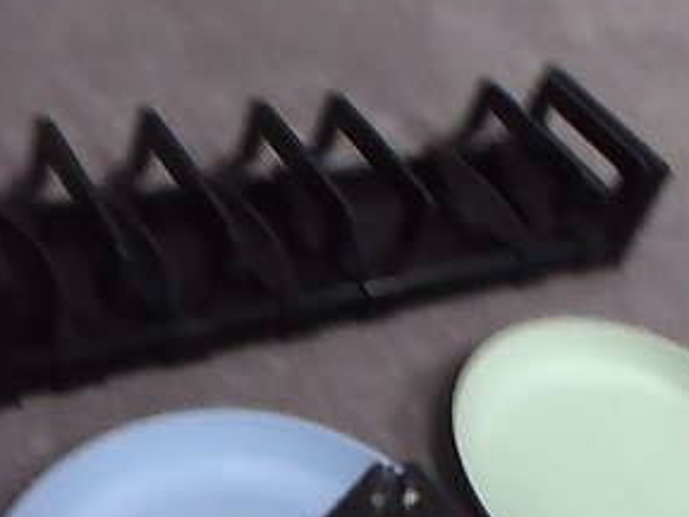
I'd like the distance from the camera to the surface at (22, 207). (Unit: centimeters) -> 53.2
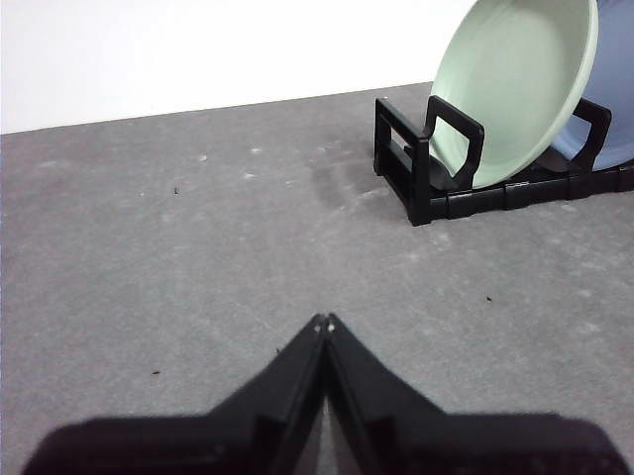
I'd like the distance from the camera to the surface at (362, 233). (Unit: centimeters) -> 38.2
